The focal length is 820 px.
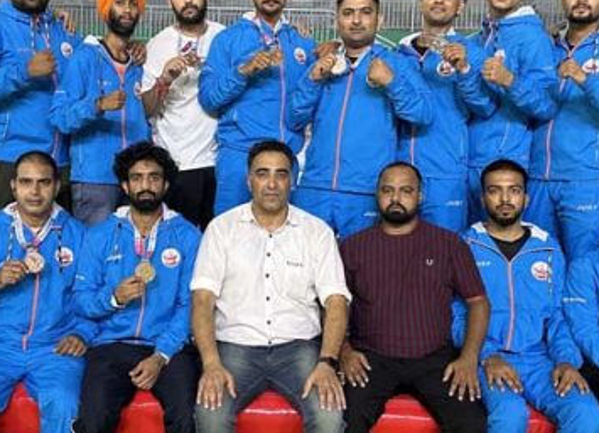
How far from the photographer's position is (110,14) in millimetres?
4396

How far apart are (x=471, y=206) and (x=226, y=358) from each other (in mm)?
1749

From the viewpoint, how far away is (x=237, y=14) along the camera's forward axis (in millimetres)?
13424

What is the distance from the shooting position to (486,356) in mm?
3785

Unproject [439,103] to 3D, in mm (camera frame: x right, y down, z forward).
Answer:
(729, -593, 4396)

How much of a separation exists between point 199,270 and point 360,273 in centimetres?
74

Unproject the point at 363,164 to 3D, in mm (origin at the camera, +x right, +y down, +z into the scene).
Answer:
(328, -270, 4298)

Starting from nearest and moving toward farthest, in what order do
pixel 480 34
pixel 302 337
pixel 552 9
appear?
pixel 302 337
pixel 480 34
pixel 552 9

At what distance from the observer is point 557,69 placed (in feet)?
13.9

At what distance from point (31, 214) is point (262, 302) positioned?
116 cm

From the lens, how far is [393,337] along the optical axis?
3.73 m

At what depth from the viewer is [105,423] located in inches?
135

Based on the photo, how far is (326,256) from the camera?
12.3 ft

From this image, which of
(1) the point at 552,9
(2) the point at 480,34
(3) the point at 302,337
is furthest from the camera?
(1) the point at 552,9

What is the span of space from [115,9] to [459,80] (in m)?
1.84

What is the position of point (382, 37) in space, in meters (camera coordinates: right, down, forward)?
(1.35, -2.96, 13.79)

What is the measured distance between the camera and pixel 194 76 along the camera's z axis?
4.76 meters

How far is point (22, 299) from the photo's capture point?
146 inches

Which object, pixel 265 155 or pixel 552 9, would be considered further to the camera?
pixel 552 9

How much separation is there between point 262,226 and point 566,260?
5.15 ft

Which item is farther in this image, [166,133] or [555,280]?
[166,133]

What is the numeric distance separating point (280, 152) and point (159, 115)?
1279 mm
